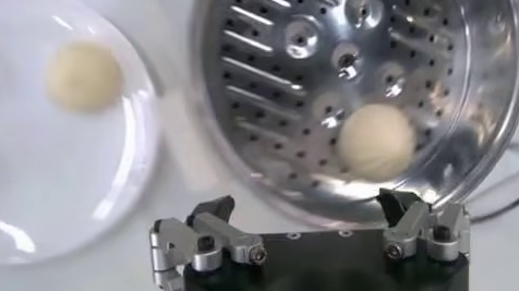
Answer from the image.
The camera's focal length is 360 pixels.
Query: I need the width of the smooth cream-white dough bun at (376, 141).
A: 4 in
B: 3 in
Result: B: 3 in
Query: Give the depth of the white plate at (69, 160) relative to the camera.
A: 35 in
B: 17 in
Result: B: 17 in
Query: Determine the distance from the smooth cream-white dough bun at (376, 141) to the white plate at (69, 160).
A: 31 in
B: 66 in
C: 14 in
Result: C: 14 in
